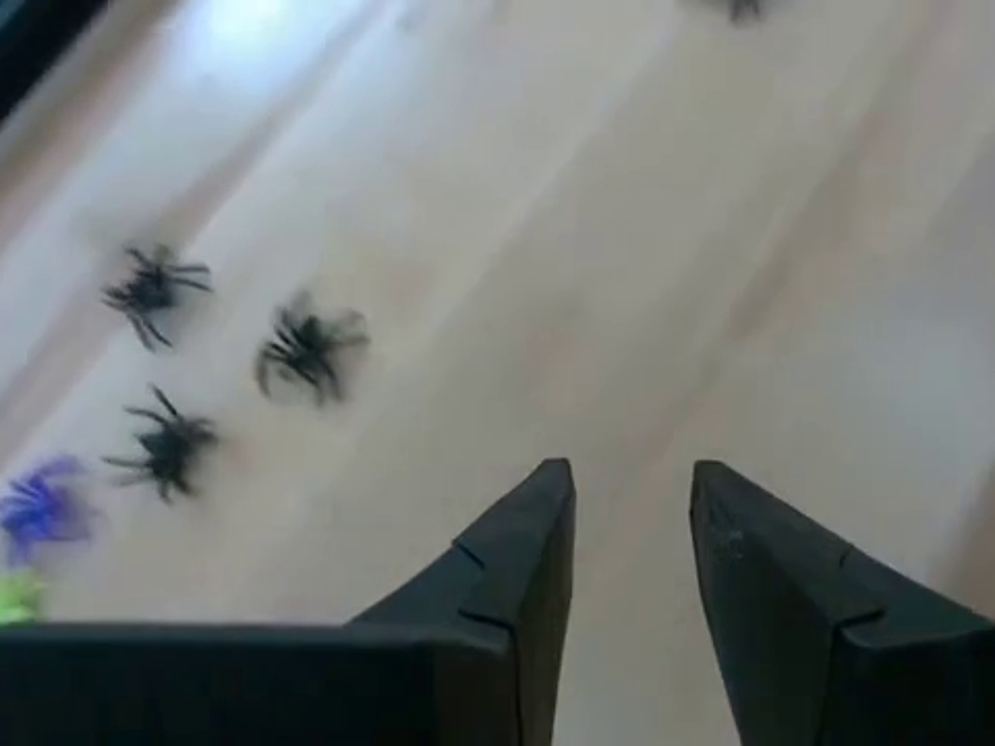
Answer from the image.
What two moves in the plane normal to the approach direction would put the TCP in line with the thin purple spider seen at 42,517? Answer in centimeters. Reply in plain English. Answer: Go 16.8 centimeters to the left and 5.0 centimeters down.
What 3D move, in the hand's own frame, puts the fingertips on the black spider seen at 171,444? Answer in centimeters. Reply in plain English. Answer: The fingertips will meet the black spider seen at 171,444 after a gripper-frame move of 12.9 centimeters to the left, 2.9 centimeters down and 7.9 centimeters forward.
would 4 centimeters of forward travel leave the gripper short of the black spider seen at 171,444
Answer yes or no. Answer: yes
